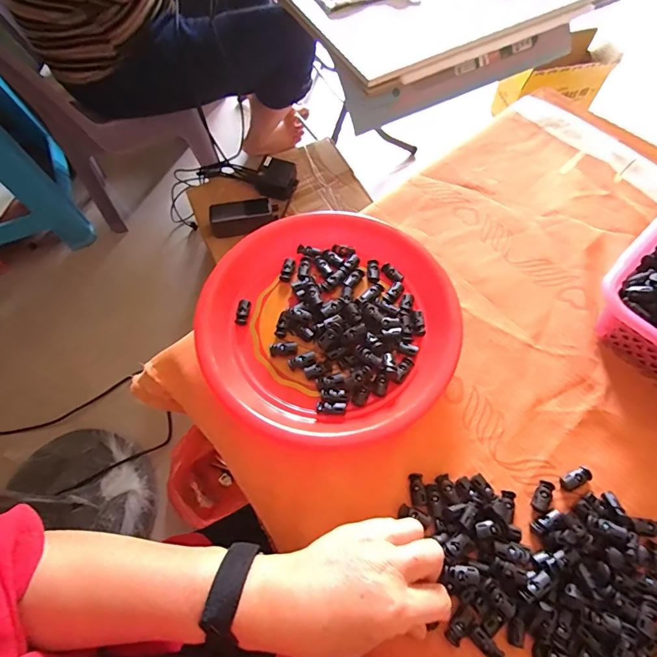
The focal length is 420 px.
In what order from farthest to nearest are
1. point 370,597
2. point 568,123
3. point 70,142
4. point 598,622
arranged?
point 70,142 > point 568,123 > point 598,622 > point 370,597

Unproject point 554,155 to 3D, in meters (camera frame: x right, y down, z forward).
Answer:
(0.308, -0.236, 0.567)

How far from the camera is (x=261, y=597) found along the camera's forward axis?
280mm

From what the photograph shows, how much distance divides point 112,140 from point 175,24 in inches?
12.11

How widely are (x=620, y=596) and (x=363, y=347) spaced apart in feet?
0.928

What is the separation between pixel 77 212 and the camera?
3.691 feet

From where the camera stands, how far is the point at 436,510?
1.190 ft

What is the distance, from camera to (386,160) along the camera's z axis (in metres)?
1.207

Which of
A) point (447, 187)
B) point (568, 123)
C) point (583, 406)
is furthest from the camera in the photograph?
point (568, 123)

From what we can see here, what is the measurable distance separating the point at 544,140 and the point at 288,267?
0.413m

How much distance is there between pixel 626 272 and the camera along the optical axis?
0.393 meters

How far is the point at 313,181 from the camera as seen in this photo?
3.159 ft

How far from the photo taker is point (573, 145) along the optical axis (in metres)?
0.573

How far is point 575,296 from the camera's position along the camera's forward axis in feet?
1.509

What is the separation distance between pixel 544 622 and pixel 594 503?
10.6 centimetres

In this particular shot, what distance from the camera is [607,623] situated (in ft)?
1.025

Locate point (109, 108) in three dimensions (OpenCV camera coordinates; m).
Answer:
(-0.468, -0.470, 0.889)

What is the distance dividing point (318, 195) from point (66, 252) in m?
0.731

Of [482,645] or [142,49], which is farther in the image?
[142,49]

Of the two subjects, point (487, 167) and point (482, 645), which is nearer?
point (482, 645)

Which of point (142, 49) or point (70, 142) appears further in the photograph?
point (70, 142)

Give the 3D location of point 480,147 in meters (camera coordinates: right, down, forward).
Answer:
(0.210, -0.250, 0.574)

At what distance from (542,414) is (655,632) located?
6.95 inches
